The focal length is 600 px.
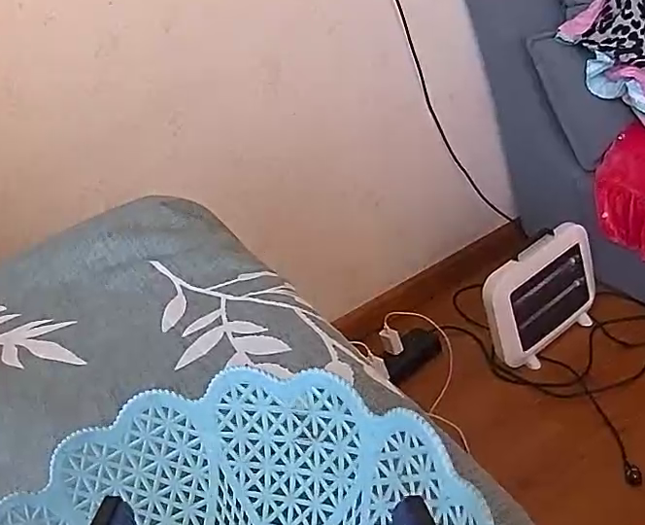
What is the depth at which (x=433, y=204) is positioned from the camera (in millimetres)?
1498

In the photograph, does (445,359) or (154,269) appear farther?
(445,359)

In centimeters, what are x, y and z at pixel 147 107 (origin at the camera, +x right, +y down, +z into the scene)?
(-33.5, -31.4, 111.9)

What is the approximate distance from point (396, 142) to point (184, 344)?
1120 mm

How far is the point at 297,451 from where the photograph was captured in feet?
0.707

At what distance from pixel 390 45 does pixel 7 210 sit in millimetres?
898

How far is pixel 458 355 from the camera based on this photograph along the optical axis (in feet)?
4.404

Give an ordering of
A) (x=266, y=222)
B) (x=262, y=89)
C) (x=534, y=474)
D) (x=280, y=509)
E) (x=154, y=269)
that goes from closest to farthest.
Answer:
1. (x=280, y=509)
2. (x=154, y=269)
3. (x=534, y=474)
4. (x=262, y=89)
5. (x=266, y=222)

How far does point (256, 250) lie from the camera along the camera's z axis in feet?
4.327

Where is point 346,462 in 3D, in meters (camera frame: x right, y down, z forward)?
(0.009, 0.070, 0.202)

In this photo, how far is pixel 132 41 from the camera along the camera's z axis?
3.499ft

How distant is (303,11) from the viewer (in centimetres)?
119.7

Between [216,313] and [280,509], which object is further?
[216,313]

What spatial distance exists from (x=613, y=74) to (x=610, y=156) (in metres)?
0.187

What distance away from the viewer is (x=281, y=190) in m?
1.302

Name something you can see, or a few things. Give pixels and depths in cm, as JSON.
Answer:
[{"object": "small heater", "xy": [542, 294], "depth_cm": 121.6}, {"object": "basket", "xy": [265, 464], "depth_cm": 22.2}]

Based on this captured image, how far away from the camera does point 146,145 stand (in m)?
1.140

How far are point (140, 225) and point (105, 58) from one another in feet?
2.280
